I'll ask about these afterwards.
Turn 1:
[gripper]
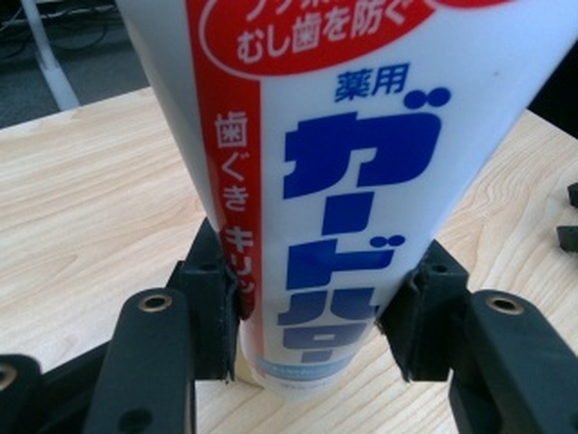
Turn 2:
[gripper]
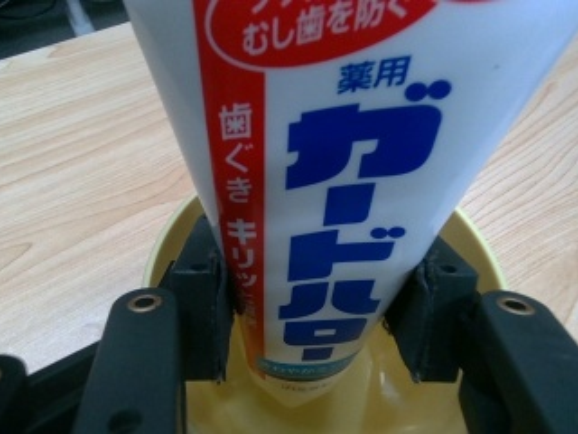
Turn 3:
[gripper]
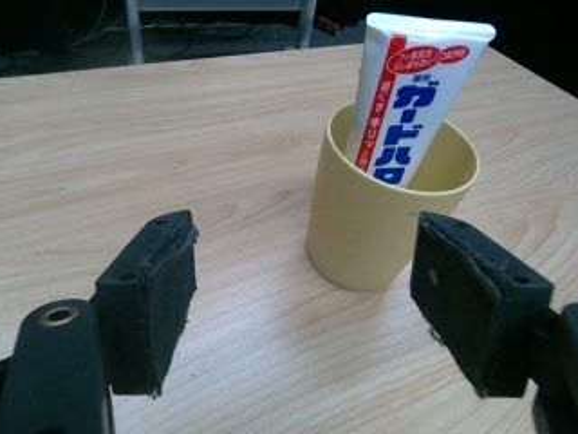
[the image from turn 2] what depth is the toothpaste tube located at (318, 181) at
About 57 mm.

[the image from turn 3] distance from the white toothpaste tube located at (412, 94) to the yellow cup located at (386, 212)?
About 61 mm.

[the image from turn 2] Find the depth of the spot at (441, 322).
About 80 mm.

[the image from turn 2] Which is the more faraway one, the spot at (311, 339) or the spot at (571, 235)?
The spot at (571, 235).

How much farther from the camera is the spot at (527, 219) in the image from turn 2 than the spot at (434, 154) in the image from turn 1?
176 mm.

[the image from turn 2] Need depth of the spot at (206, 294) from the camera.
About 75 mm.

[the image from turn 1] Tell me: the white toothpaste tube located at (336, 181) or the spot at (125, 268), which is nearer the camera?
The white toothpaste tube located at (336, 181).

